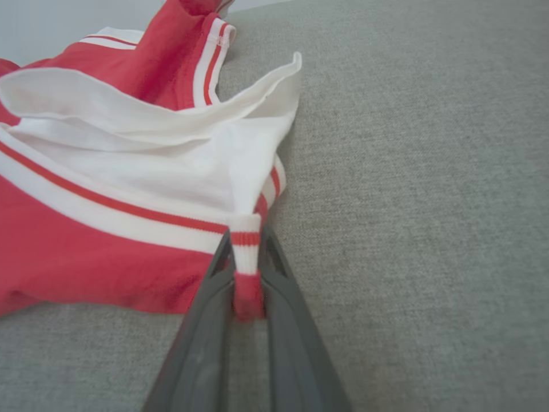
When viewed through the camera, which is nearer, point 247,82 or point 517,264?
point 517,264

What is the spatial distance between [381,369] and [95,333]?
0.321ft

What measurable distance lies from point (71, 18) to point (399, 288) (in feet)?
2.129

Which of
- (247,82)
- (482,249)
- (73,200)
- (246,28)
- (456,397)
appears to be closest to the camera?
(456,397)

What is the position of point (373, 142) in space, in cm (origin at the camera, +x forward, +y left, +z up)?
(13.2, -4.5, 2.9)

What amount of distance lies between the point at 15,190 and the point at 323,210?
149 millimetres

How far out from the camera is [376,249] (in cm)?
10.0

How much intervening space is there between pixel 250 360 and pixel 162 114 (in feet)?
0.388

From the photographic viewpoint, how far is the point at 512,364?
0.077 m

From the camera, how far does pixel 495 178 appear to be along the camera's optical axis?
0.113m

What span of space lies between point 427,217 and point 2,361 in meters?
0.169

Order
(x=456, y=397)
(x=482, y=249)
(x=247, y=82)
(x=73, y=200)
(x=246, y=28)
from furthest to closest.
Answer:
(x=246, y=28), (x=247, y=82), (x=73, y=200), (x=482, y=249), (x=456, y=397)

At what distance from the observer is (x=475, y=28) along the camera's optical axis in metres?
0.194

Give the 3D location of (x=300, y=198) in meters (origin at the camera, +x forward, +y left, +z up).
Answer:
(0.117, -0.011, 0.003)

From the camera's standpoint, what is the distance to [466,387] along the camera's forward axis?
75 millimetres

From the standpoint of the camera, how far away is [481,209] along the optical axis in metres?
0.106

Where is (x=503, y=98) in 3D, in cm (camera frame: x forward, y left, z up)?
(14.2, -11.2, 5.2)

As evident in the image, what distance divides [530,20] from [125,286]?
29.7 cm

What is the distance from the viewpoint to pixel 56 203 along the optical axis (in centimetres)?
12.1

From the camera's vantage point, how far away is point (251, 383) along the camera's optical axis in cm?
7.9

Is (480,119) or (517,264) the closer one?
(517,264)

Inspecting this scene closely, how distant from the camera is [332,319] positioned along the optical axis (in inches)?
3.47

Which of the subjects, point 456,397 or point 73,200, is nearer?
point 456,397
